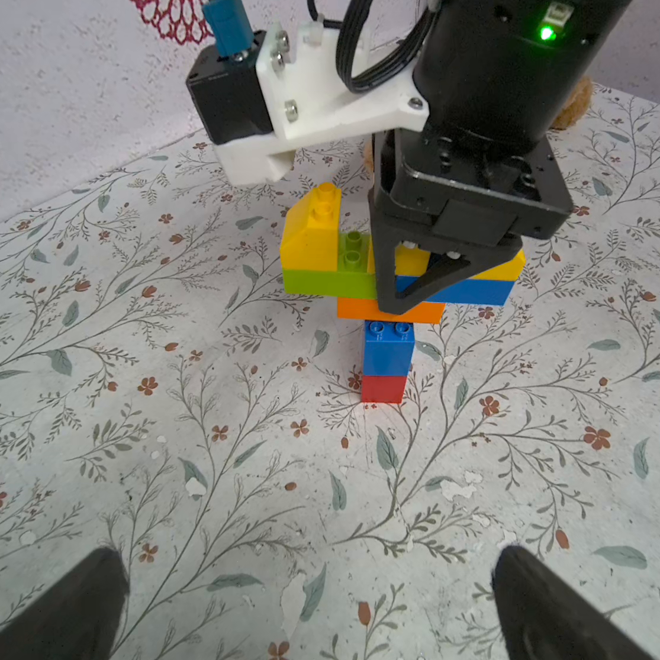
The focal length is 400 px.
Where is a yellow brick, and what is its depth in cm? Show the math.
Location: (308, 248)
Endpoints: (284, 225), (338, 227)
Apparent size = √((338 − 284)² + (227 − 225)²) = 54 px
Real size ≈ 2.9 cm
Depth = focal length × real size / apparent size = 400 × 2.9 / 54 = 21.5 cm
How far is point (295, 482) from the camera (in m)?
0.278
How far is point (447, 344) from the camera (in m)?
0.333
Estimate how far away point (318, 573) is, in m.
0.247
